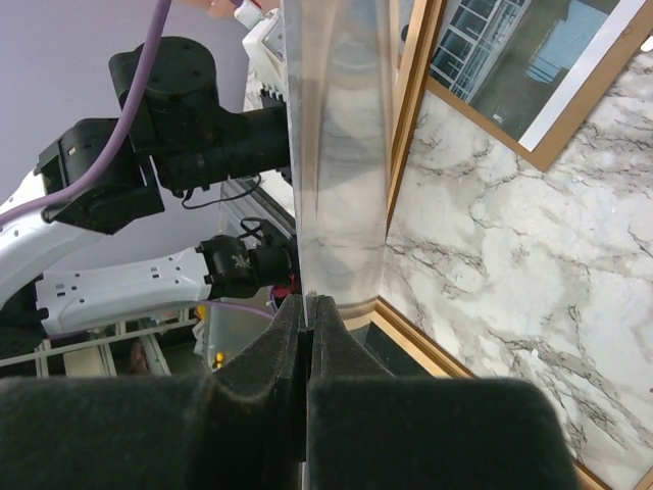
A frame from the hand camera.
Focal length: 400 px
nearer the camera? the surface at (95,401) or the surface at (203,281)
the surface at (95,401)
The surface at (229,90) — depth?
74.9 centimetres
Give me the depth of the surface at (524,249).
33.5 centimetres
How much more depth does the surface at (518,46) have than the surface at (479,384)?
28.1 centimetres
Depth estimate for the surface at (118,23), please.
61.1 centimetres
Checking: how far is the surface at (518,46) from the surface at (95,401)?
37.1 centimetres
